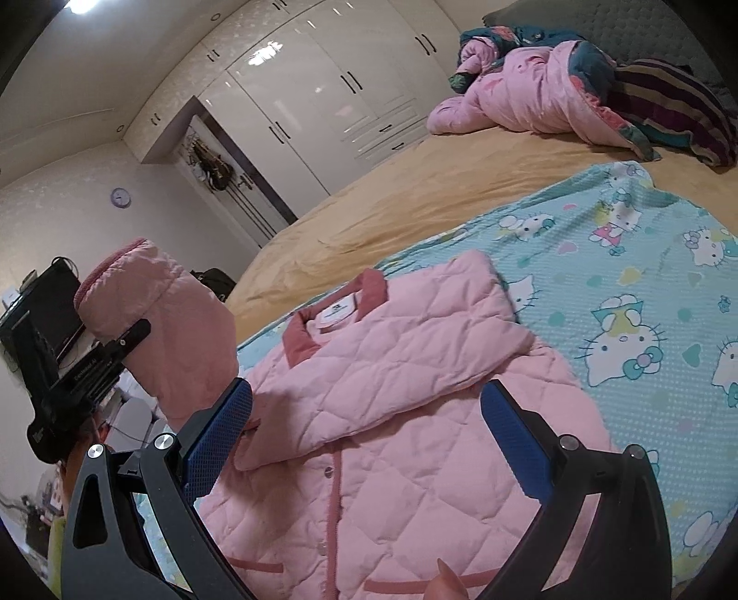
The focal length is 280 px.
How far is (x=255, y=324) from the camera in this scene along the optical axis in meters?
0.84

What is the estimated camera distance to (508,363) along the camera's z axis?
256mm

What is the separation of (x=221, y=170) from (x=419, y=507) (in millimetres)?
3307

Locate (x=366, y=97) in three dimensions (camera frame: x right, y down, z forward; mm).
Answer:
(1, -1868, 2061)

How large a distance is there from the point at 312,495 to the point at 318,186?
2.69 metres

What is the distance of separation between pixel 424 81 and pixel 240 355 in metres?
2.66

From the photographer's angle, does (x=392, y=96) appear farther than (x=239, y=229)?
No

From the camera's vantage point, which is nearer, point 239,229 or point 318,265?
point 318,265

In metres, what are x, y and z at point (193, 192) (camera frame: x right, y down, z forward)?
(-2.188, -1.405, 2.879)

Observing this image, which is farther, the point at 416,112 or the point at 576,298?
the point at 416,112

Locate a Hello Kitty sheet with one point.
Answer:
[646,286]

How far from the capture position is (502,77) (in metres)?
0.71

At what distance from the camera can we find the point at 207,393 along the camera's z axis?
0.28 meters

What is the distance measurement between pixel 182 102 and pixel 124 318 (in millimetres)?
3097

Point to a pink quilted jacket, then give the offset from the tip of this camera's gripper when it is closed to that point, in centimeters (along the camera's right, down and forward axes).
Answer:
(397, 416), offset (3.3, 9.0, 17.3)

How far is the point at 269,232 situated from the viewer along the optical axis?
3.22 metres

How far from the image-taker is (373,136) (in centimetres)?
229.3

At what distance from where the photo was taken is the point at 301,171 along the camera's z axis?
245.2 centimetres

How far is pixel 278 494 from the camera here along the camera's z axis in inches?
11.80
